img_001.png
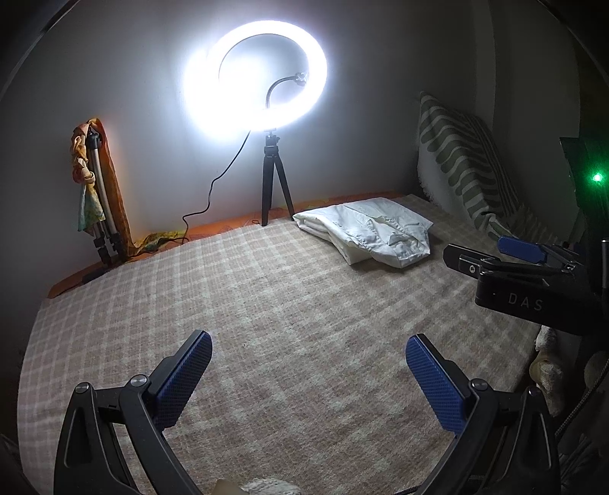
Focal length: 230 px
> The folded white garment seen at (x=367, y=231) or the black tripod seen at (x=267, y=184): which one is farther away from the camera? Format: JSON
{"answer": "black tripod"}
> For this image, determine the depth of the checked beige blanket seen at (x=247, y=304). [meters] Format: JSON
{"answer_m": 0.309}
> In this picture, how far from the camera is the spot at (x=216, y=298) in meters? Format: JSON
{"answer_m": 0.314}
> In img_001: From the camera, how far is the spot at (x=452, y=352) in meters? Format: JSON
{"answer_m": 0.225}
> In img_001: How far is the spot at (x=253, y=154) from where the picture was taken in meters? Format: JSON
{"answer_m": 0.486}
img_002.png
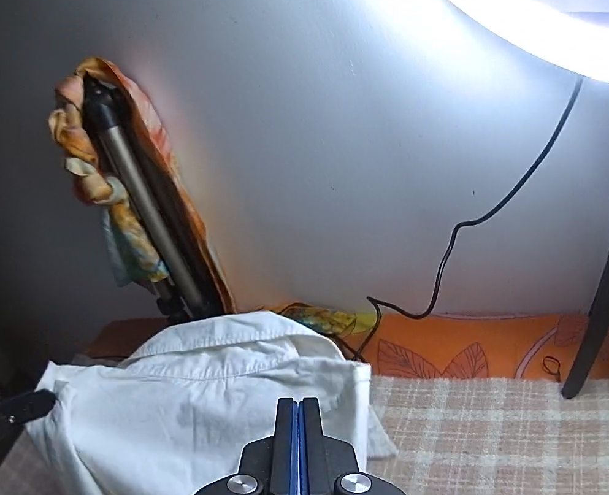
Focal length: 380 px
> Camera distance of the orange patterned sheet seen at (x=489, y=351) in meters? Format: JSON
{"answer_m": 0.288}
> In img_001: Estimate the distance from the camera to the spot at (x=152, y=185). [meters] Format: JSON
{"answer_m": 0.422}
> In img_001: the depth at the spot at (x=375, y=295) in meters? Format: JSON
{"answer_m": 0.322}
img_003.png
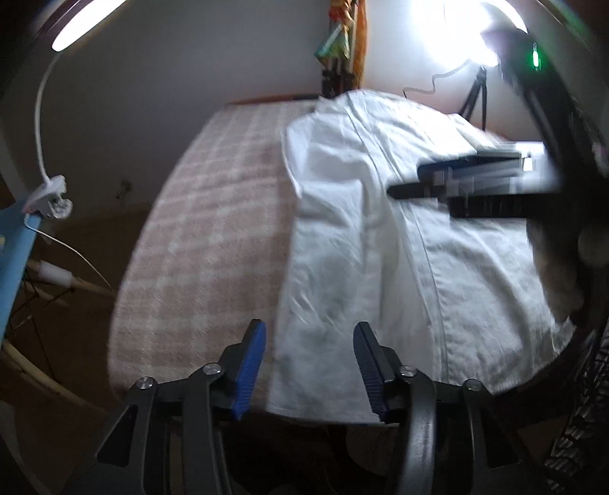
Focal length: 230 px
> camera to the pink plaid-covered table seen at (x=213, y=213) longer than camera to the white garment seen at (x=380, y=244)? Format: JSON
{"answer": true}
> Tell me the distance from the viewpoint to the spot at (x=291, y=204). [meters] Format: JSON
{"answer_m": 0.232}
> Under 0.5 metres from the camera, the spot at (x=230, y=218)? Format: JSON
{"answer": true}
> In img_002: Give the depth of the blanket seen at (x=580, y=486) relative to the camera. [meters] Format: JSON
{"answer_m": 0.161}
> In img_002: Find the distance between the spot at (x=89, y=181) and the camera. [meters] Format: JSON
{"answer_m": 0.289}
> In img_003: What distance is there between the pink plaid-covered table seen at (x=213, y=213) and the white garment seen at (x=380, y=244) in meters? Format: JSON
{"answer_m": 0.170}
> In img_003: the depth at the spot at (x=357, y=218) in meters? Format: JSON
{"answer_m": 0.204}
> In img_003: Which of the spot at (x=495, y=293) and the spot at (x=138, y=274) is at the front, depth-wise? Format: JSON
{"answer": "spot at (x=495, y=293)"}
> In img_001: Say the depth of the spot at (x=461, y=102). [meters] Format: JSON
{"answer_m": 0.681}
